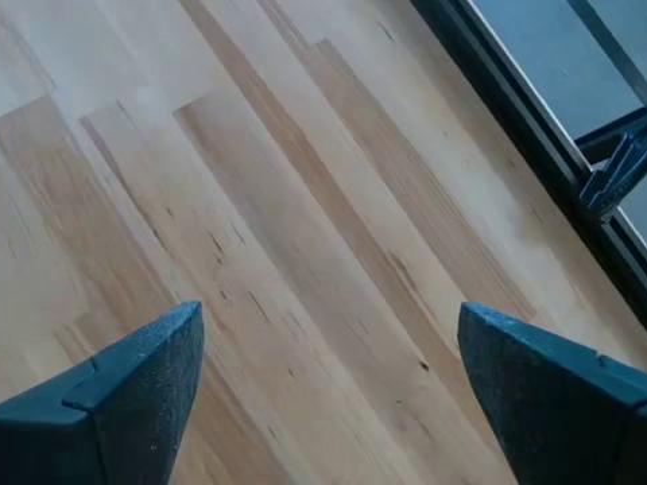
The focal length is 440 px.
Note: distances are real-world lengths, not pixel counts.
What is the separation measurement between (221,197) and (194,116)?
2.05 inches

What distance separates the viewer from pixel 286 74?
0.276 m

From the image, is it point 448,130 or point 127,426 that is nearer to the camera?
point 127,426

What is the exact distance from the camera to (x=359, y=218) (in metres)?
0.271

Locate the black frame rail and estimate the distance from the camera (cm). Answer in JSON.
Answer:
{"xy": [531, 121], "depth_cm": 29.3}

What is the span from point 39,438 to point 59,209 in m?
0.218

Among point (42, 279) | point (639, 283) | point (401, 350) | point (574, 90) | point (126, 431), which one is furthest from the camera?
point (574, 90)

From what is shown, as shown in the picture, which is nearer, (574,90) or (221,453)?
(221,453)

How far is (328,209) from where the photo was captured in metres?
0.267

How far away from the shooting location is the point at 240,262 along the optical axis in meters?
0.249

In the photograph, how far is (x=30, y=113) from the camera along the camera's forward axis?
0.767 feet

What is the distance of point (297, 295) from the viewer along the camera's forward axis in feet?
0.832

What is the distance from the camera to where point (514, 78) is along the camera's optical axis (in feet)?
0.970

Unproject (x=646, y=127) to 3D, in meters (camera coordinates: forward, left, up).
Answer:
(0.299, -0.212, 0.076)

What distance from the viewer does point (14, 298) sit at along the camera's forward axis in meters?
0.216

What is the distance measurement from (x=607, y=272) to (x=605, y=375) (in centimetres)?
27.6

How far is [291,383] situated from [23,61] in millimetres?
238

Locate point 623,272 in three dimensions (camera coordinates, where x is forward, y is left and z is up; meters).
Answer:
(0.299, -0.197, -0.020)
